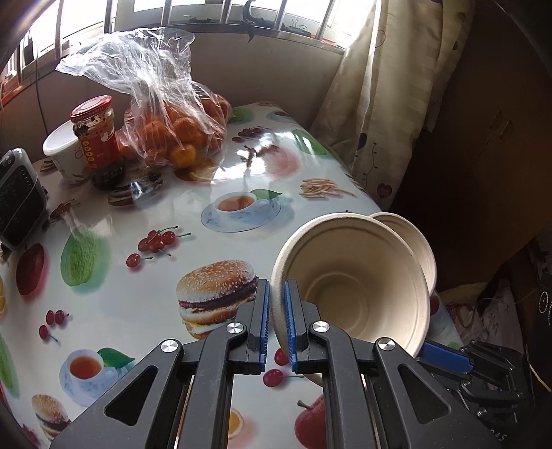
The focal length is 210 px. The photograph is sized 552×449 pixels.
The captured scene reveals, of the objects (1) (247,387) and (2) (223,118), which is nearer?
(1) (247,387)

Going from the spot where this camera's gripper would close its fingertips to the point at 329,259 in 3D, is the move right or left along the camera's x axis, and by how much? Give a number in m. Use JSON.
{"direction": "right", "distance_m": 0.045}

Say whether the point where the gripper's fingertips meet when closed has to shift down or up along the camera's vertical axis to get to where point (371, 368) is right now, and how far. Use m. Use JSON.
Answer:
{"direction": "down", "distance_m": 0.019}

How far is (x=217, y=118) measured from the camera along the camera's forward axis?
0.32 m

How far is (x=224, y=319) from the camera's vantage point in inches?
7.82

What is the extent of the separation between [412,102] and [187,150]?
479 millimetres

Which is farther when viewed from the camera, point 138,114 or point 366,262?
point 138,114

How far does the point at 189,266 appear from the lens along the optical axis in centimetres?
22.1

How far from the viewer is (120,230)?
221mm

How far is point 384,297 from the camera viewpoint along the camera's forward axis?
0.16 m

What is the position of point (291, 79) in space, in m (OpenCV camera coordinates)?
(0.045, -0.434, 0.491)

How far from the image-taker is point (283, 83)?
492 mm

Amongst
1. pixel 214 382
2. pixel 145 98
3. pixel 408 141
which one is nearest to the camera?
pixel 214 382

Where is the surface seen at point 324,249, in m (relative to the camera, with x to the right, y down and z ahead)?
(0.039, 0.013, 0.166)

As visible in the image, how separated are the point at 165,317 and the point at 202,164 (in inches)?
9.36

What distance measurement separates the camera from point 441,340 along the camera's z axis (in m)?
0.22

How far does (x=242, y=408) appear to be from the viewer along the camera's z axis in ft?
0.49

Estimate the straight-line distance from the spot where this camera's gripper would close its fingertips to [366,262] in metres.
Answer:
0.09

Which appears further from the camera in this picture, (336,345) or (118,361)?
(118,361)

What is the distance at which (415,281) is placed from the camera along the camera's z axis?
145 mm

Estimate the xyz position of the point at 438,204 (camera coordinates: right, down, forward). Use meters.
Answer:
(0.697, -0.123, 0.708)

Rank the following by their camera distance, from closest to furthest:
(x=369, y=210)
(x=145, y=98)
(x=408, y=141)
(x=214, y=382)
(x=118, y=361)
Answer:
(x=214, y=382) < (x=118, y=361) < (x=145, y=98) < (x=369, y=210) < (x=408, y=141)

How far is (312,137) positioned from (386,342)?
0.43 meters

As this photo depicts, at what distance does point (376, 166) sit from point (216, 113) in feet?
1.26

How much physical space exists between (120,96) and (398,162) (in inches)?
27.14

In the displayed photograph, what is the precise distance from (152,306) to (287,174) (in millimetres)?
277

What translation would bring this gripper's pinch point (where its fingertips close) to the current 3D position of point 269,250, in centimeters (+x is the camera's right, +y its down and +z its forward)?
(-0.6, -1.4, 12.6)
